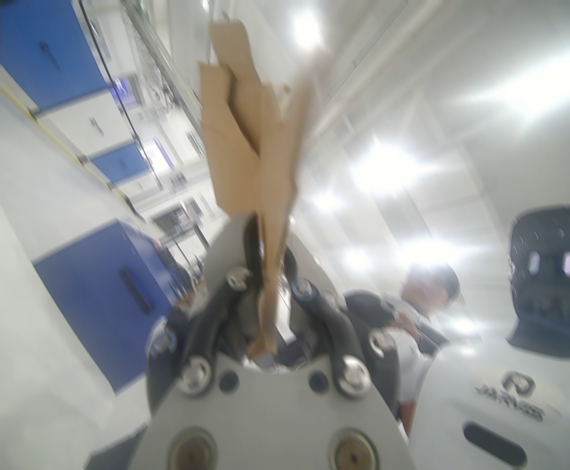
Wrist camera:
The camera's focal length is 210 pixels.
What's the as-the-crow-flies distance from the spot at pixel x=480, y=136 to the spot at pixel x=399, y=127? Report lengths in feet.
4.0ft

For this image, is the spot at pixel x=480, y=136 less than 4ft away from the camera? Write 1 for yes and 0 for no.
0

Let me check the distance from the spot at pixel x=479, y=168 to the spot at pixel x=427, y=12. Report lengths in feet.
7.3ft

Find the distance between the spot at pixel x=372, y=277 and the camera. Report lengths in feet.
17.8ft

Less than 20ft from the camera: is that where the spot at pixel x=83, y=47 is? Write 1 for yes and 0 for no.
1

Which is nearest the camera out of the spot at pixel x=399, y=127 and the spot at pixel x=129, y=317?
the spot at pixel x=129, y=317

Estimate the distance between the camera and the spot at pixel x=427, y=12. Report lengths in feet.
8.2ft

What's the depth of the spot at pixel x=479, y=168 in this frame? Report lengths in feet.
9.4ft

